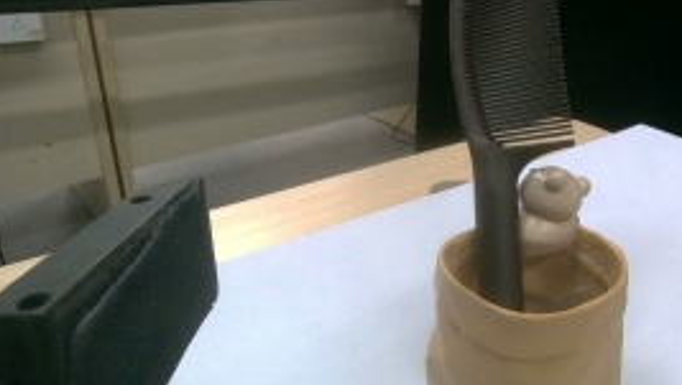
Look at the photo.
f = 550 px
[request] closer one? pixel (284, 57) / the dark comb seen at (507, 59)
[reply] the dark comb seen at (507, 59)
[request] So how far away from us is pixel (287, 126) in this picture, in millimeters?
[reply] around 1612mm
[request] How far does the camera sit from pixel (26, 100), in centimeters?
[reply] around 123.6cm
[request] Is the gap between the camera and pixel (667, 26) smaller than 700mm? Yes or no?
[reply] no
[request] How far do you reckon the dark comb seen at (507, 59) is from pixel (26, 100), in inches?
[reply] around 49.3in
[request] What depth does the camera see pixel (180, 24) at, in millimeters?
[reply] around 1340mm
